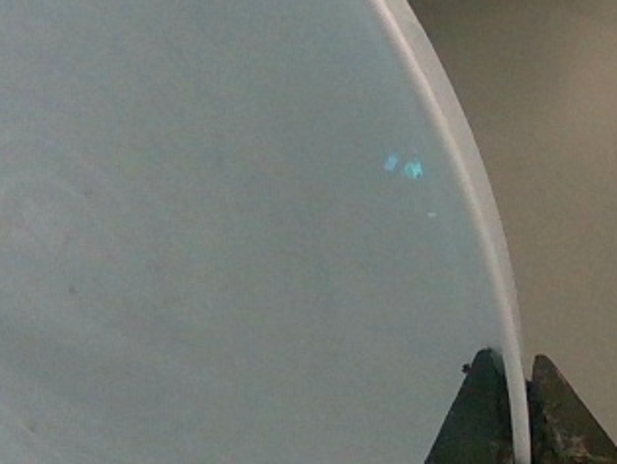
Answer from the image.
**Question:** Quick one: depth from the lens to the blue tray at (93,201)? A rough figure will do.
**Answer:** 137 millimeters

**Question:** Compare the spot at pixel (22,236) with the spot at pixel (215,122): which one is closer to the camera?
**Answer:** the spot at pixel (215,122)

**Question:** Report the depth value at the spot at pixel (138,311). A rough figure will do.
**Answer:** 142 millimeters

